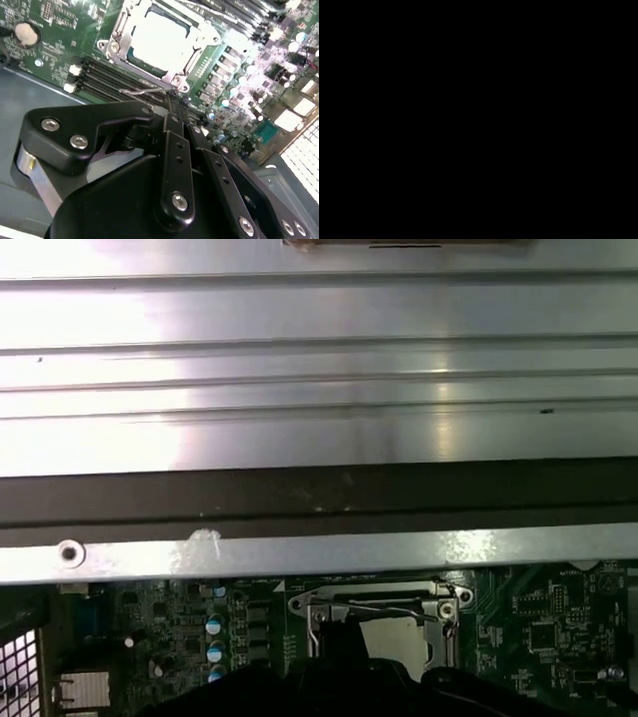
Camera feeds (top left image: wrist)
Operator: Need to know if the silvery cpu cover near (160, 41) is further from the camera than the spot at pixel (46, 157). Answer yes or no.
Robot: Yes.
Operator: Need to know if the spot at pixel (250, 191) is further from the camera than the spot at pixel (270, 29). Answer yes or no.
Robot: No.
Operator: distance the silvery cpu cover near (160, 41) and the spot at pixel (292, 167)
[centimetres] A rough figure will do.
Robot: 17 cm.
